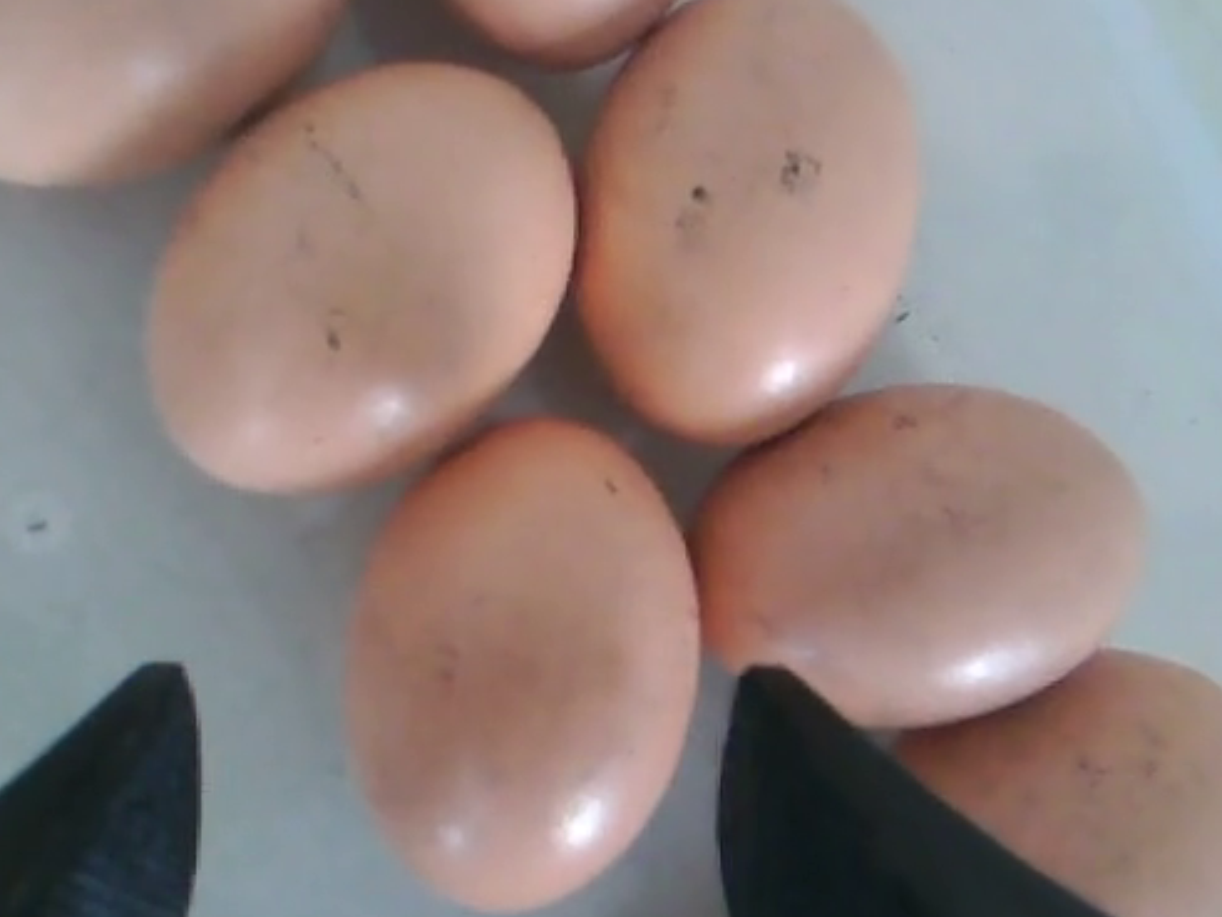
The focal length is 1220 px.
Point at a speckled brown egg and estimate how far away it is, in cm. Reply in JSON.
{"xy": [930, 550], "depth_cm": 13.6}
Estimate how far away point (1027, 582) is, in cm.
13.7
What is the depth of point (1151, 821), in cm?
14.4
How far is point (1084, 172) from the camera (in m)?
0.189
